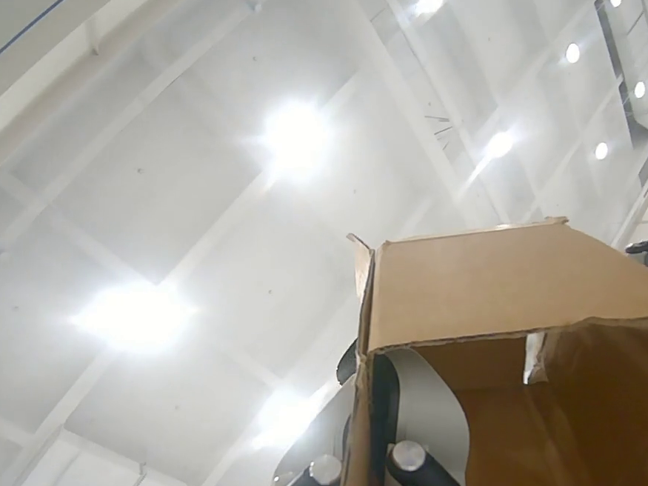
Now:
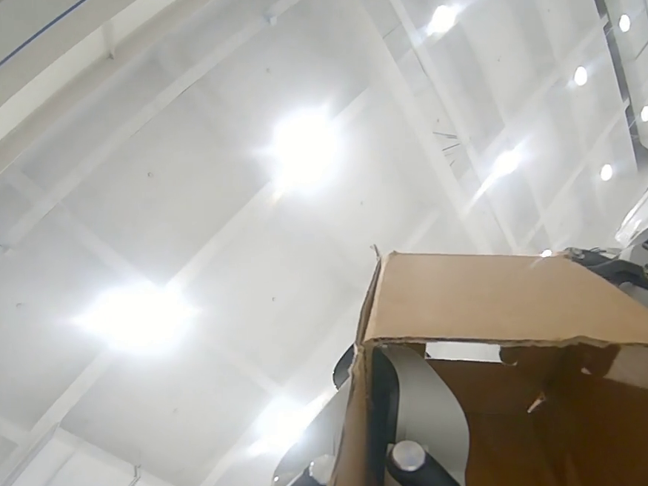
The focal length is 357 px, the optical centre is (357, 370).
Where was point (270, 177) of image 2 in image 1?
[262, 168]
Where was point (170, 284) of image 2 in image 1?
[165, 282]
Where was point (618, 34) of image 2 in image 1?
[610, 9]
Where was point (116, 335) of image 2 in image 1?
[115, 335]
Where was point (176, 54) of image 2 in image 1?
[161, 47]
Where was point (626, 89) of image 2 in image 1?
[619, 65]
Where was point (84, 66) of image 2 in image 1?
[68, 63]
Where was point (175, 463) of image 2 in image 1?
[180, 459]
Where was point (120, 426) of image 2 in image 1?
[123, 425]
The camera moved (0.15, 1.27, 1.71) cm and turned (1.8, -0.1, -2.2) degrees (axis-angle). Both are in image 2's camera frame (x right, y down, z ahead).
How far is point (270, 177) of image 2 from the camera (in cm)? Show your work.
Match in image 1: (262, 168)
Lens distortion: small
With the camera's turn undone = (262, 168) rotated by (-1.8, 0.1, 2.2) degrees = (272, 179)
Shift in x = 272 − 270 = 2 px, too small to triangulate
Estimated depth ≈ 357.4 cm
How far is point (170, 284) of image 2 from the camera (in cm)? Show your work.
Match in image 1: (165, 282)
Lens distortion: too large to triangulate
Estimated depth ≈ 378.1 cm
